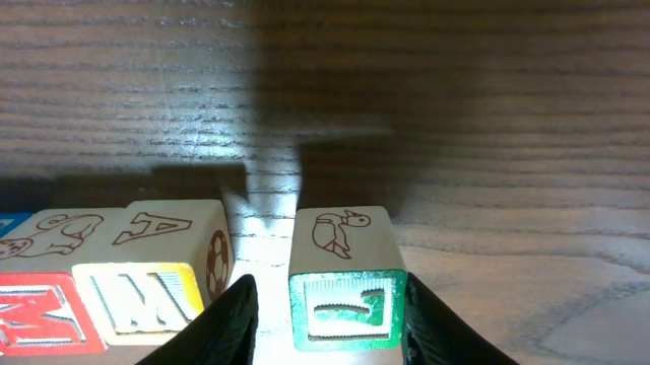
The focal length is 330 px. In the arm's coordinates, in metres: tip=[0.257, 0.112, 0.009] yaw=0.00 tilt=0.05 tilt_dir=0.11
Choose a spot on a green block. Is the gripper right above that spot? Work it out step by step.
Green block: pixel (346, 279)
Where the gripper would land: (321, 301)
Error right in the picture ≈ 0.006 m
Error up in the picture ≈ 0.015 m
Picture right, in the arm's axes = (cos(yaw), sin(yaw)) = (cos(0.00), sin(0.00)) = (1.000, 0.000)
Picture up, in the arm's axes = (-sin(yaw), cos(yaw)) = (0.000, 1.000)
Move = error right × picture right + error up × picture up = 0.006 × (1.000, 0.000) + 0.015 × (0.000, 1.000) = (0.006, 0.015) m
Target = tip + move = (0.257, 0.112) + (0.006, 0.015) = (0.263, 0.127) m
Length of the move = √(0.006² + 0.015²) = 0.016 m
Lined up (within 0.02 m)? 0.016 < 0.02, so yes
